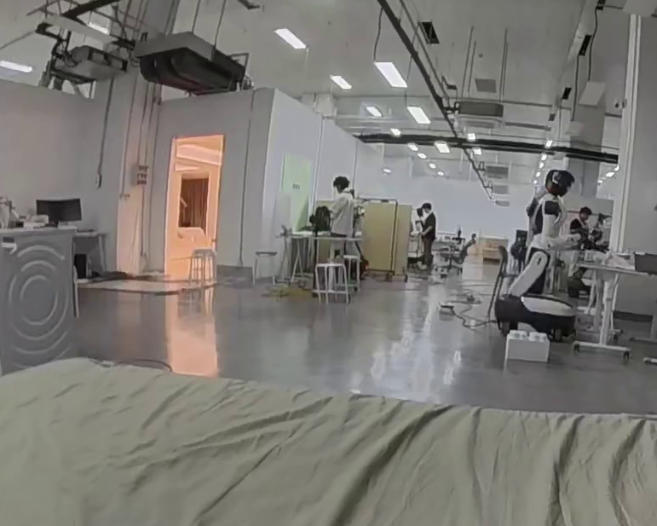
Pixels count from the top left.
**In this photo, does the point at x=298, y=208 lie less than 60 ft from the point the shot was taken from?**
yes

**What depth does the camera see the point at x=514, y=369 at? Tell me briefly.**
10.2 ft, roughly.

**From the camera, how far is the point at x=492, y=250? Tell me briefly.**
Roughly 22.0 ft from the viewpoint.

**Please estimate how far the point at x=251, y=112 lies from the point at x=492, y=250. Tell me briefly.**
14.1 ft or so.

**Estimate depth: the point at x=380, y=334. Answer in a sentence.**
The depth is 14.0 ft.

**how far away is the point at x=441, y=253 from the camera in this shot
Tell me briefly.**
Roughly 23.0 ft from the viewpoint.

